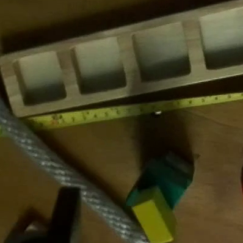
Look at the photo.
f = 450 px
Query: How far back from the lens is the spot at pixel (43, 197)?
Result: The spot at pixel (43, 197) sits about 40.4 cm away.
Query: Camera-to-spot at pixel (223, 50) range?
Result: Roughly 34.0 cm from the viewpoint.
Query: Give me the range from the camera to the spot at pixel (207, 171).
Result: Its depth is about 36.7 cm.
